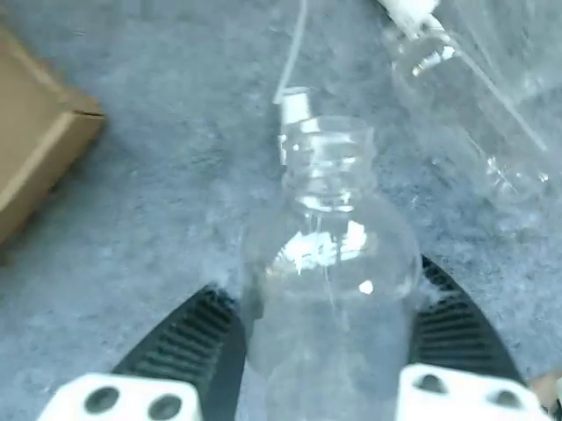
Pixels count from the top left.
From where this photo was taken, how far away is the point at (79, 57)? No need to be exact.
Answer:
23 cm.
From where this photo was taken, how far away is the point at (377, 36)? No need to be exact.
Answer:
22 cm.
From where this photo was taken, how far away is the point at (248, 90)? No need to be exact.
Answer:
23 cm.
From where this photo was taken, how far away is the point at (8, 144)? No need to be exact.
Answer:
24 cm.
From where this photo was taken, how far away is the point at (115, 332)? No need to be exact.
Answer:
26 cm.
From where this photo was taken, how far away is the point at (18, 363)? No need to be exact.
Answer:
27 cm.
